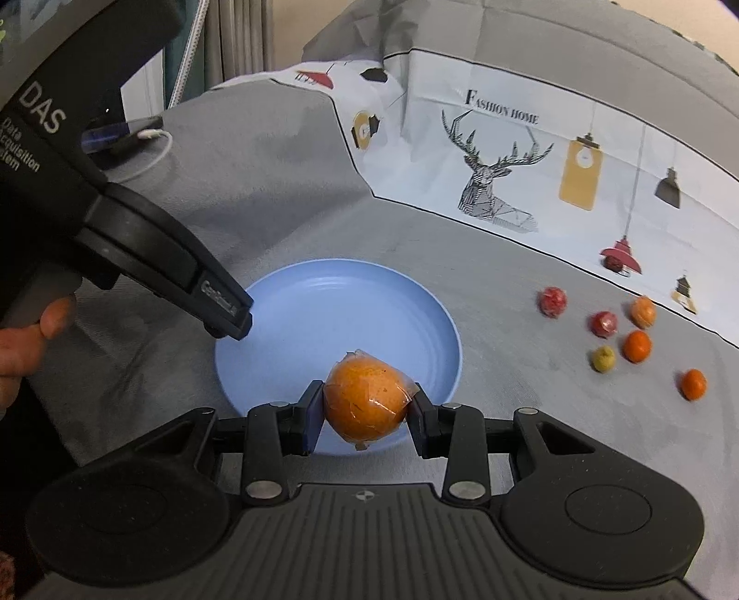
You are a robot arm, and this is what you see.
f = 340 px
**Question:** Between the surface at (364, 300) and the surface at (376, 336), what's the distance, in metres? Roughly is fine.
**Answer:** 0.04 metres

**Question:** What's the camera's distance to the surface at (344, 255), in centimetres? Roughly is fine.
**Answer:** 39 centimetres

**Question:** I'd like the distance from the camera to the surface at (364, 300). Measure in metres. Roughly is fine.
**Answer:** 0.33 metres

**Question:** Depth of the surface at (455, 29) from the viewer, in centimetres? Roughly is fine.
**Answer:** 44 centimetres

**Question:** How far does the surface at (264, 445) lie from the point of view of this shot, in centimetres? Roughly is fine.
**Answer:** 7 centimetres

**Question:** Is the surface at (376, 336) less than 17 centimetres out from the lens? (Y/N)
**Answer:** N

